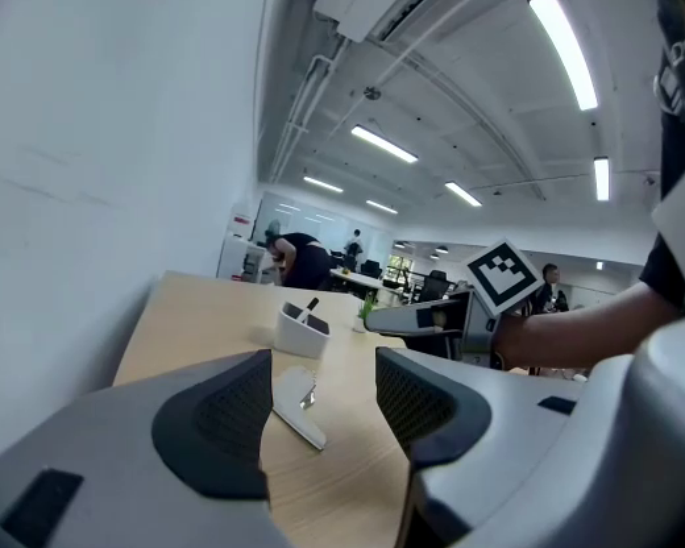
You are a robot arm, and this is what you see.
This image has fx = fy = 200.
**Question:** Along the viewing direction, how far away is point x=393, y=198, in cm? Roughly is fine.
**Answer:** Close to 566 cm.

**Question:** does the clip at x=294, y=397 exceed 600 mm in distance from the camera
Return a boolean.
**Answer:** false

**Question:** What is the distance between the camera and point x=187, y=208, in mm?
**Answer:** 819 mm from the camera.

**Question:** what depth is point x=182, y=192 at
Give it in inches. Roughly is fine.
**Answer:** I'd say 27 in.

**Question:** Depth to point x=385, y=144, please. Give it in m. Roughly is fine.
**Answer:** I'd estimate 2.71 m.

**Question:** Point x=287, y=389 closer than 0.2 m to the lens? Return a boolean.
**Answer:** false

